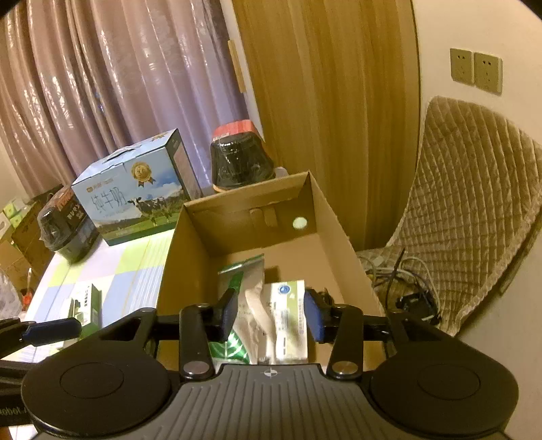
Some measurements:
**Question:** In this photo, does the surface at [225, 231] lie less than 100 centimetres from the point the shot was taken from? (yes/no)
**Answer:** Yes.

**Question:** Find the depth of the surface at [418, 45].
**Answer:** 49 centimetres.

**Question:** how far the surface at [418, 45] from the surface at [349, 26]
**Answer:** 24 centimetres.

**Question:** Does the surface at [94, 220] appear deeper in the image than the surface at [396, 264]? (yes/no)
**Answer:** No.

**Question:** what depth is the surface at [191, 355] at
**Answer:** 6 centimetres.

